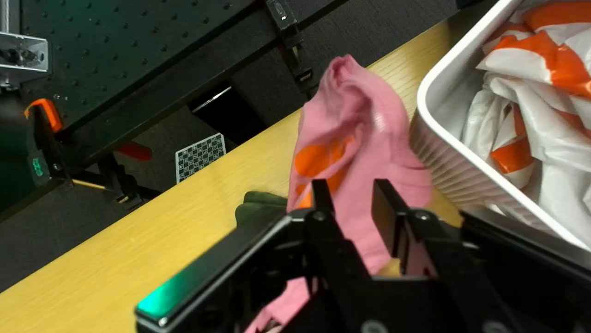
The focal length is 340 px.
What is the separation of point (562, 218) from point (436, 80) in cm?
14.6

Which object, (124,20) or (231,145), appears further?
(231,145)

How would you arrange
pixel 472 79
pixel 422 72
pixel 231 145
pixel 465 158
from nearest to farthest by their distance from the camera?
pixel 465 158 < pixel 472 79 < pixel 422 72 < pixel 231 145

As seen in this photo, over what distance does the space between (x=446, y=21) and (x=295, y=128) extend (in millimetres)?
219

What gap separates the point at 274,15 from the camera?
321 millimetres

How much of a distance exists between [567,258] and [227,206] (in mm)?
353

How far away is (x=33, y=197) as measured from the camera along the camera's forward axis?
0.369 meters

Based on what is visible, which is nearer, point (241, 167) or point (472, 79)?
point (472, 79)

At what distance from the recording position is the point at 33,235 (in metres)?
1.291

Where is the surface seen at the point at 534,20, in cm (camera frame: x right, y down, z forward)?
(18.1, -11.1, 25.6)

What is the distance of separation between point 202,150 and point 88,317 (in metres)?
0.802

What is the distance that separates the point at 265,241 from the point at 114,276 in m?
0.396

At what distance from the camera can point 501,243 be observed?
0.109 m

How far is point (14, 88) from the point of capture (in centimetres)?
37.4

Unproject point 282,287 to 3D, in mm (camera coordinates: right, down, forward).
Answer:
(-5, 44, 123)

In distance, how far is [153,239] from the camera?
42.2cm

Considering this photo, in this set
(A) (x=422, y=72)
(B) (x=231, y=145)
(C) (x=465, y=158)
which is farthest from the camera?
(B) (x=231, y=145)

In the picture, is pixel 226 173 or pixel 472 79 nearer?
pixel 472 79

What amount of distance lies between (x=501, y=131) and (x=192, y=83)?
11.53 inches

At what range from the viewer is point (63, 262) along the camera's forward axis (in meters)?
0.437

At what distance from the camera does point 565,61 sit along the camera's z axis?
9.09 inches

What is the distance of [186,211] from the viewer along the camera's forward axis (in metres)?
0.421

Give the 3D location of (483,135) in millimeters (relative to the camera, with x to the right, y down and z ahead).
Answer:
(171, -28, 309)
